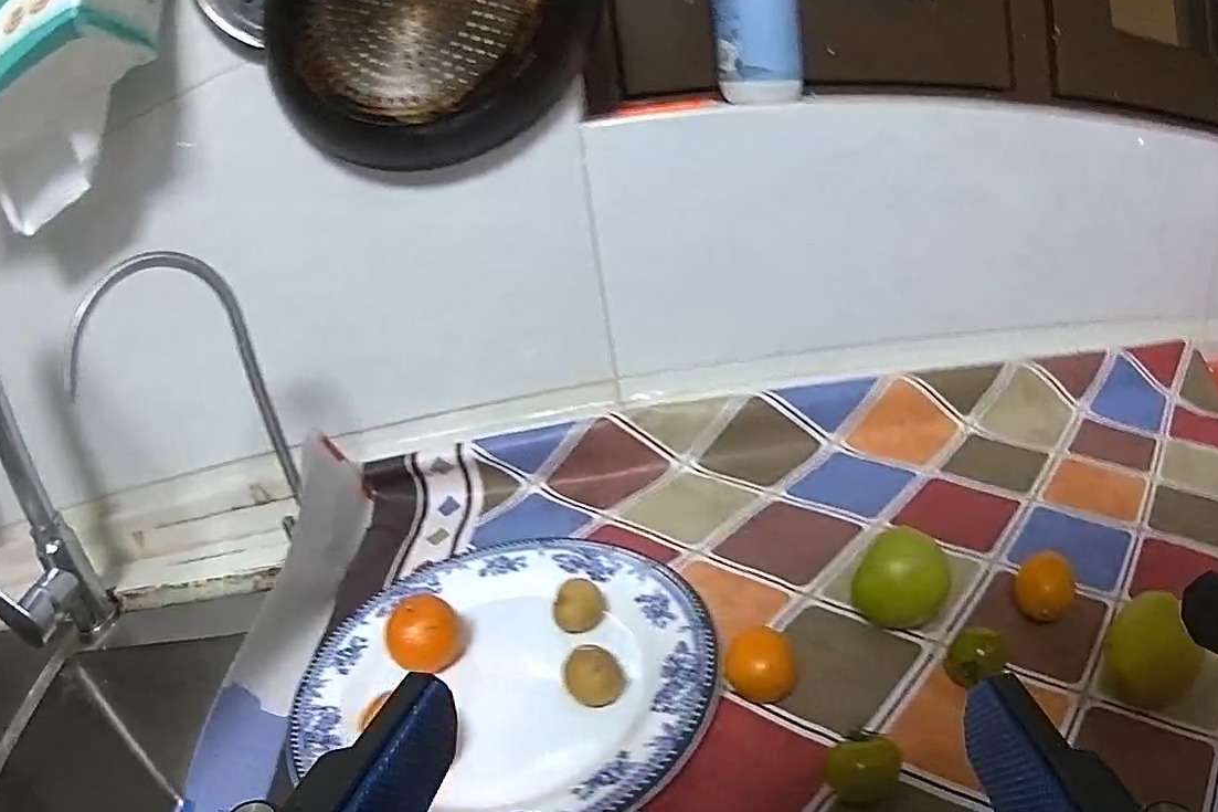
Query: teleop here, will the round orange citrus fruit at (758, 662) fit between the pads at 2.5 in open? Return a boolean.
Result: true
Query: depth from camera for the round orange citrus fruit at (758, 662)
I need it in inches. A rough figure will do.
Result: 11 in
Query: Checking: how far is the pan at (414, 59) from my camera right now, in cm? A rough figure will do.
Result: 32 cm
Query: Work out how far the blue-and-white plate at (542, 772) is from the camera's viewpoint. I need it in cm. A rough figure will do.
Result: 27 cm
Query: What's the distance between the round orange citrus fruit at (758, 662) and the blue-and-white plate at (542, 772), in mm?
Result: 105 mm
